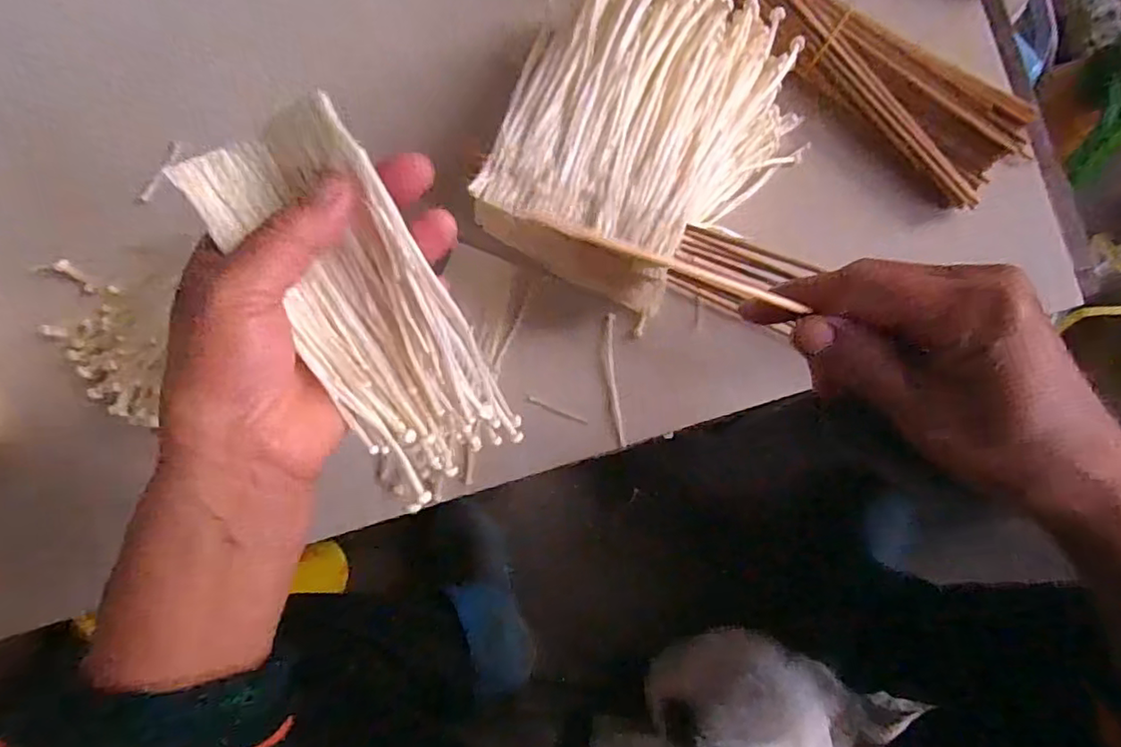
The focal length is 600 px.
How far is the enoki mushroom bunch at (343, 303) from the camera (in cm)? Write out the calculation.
Endpoints: (229, 144), (468, 482)
Real size ≈ 16.4 cm
Size in the image = √((468 - 229)² + (482 - 144)²) = 414 px
Depth = focal length × real size / size in the image = 600 × 16.4 / 414 = 23.8 cm
